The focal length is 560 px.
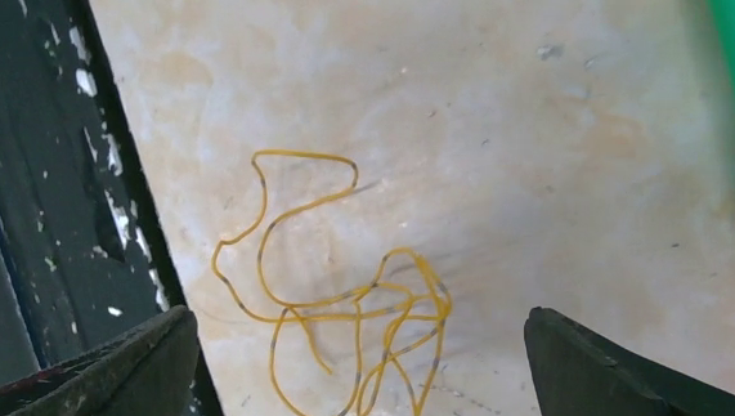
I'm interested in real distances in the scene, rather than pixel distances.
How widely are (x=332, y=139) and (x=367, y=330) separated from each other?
0.075 metres

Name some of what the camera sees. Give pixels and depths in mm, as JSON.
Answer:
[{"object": "pale stone-look table", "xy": [554, 95], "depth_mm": 202}]

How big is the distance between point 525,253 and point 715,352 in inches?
2.98

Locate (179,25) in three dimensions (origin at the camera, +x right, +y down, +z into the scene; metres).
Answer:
(-0.075, -0.072, 0.227)

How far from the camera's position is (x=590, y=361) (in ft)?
0.342

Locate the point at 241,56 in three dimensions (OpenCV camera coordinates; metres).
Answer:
(-0.049, -0.059, 0.222)

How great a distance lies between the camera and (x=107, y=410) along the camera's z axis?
9.6cm

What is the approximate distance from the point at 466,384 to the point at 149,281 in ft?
0.440

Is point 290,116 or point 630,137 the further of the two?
point 290,116

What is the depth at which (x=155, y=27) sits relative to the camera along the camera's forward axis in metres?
0.229

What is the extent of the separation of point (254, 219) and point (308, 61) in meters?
0.065

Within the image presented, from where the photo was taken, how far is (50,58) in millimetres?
235

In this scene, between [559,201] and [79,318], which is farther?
[79,318]

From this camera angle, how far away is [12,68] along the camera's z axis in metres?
0.237

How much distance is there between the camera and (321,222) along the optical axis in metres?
0.218

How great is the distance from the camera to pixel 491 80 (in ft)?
0.675

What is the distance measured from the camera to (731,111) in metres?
0.191
